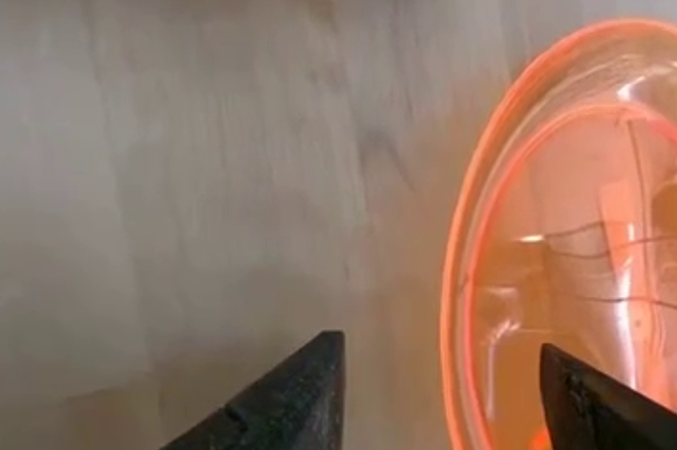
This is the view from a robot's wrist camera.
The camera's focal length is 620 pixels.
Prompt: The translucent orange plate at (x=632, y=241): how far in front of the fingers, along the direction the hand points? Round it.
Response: about 6 cm

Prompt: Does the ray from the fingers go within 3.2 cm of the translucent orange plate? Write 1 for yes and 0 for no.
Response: 0

